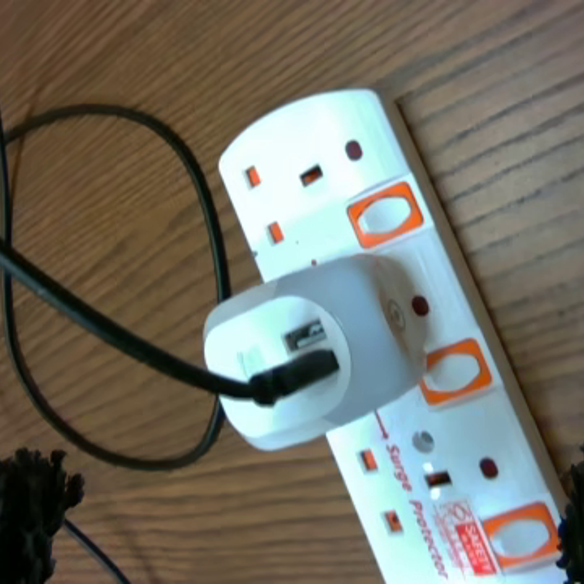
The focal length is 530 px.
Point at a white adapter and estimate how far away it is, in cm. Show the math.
Pixel: (333, 307)
Endpoints: (289, 274), (346, 422)
Apparent span = √((346 - 289)² + (422 - 274)²) = 159 px
Real span ≈ 4.6 cm
Depth = focal length × real span / apparent span = 530 × 4.6 / 159 = 15.3 cm
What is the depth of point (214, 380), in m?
0.118
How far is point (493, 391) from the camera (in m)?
0.164
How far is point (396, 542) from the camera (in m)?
0.181
